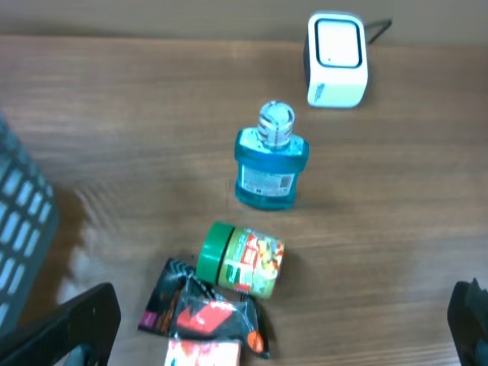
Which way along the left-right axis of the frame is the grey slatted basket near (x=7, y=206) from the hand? left
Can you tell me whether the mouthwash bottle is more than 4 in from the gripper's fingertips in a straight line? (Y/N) Y
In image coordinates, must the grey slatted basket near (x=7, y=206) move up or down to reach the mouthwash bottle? up
